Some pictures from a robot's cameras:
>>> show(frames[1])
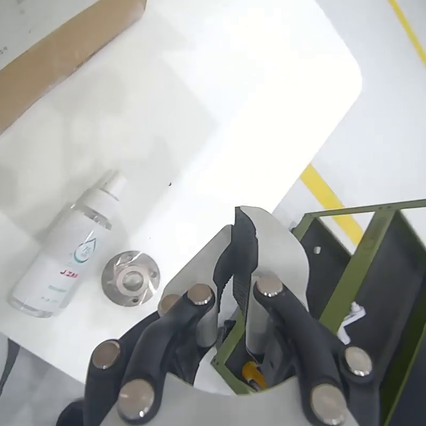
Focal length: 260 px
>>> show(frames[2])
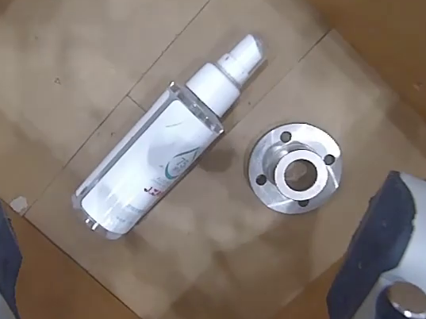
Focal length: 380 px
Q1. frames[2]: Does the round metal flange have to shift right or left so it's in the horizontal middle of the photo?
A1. left

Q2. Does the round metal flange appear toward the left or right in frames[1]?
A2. left

